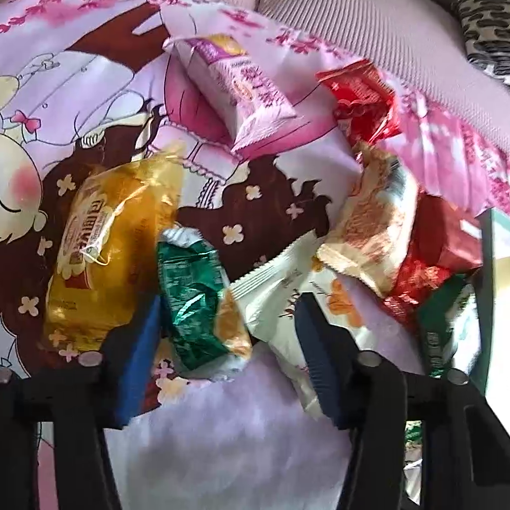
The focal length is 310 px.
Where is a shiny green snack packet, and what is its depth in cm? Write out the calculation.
Location: (203, 321)
Edges: (165, 310), (230, 295)
Span in pixels = √((230 - 165)² + (310 - 295)²) = 67 px
Actual span ≈ 2.6 cm
Depth = focal length × actual span / span in pixels = 310 × 2.6 / 67 = 12.0 cm
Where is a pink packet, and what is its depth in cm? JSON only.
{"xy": [246, 98], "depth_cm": 19.0}
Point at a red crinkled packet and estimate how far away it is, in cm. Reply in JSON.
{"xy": [364, 112], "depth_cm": 22.0}
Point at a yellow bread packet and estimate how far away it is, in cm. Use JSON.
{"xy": [104, 273], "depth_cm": 11.8}
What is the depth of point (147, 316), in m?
0.100
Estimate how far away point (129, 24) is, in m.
0.240
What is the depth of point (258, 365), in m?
0.157
